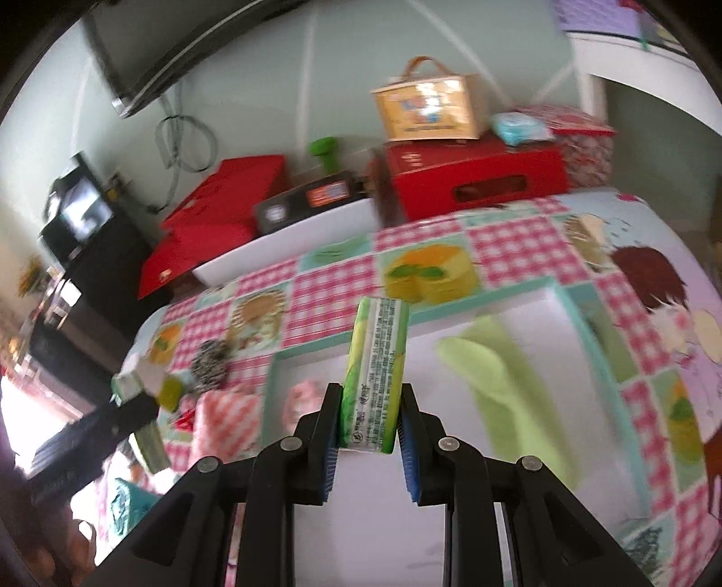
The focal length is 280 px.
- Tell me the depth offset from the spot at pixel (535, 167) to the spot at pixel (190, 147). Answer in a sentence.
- Relative to the camera, the spot at pixel (190, 147) is deeper than the spot at pixel (535, 167) by 187mm.
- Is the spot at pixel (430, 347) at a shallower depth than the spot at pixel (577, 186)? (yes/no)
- Yes
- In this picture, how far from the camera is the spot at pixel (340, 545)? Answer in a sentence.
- Relative to the camera, the spot at pixel (340, 545) sits at a depth of 163mm.
